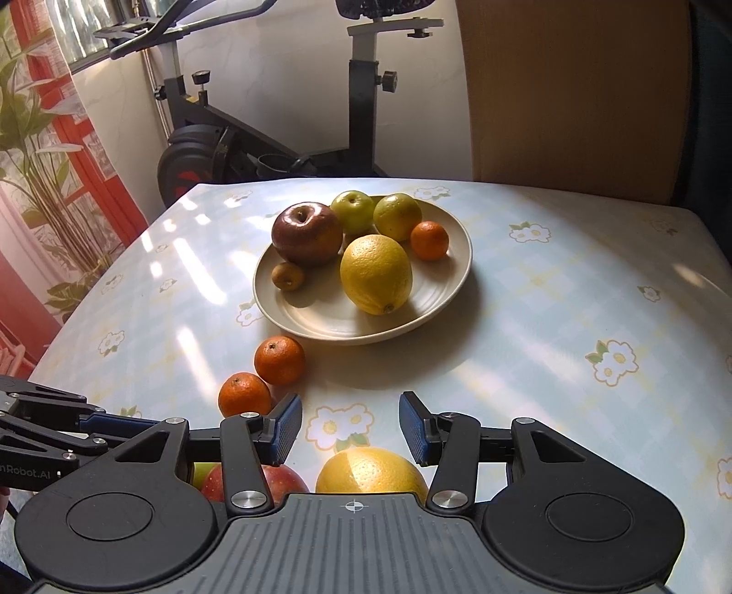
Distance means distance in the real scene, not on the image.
Going straight from point (311, 241) to point (411, 306) covers 105 mm.
The camera sees point (470, 55) at a depth of 298 mm.
Along the camera's viewing axis, point (561, 157) is 351 mm out.
In the real scene, point (438, 157) and point (561, 157) are separated by 723 mm, point to point.
Point (303, 397) lies at roughly 247 mm from the camera.
Measured from the camera, point (311, 241) is 297 mm away.
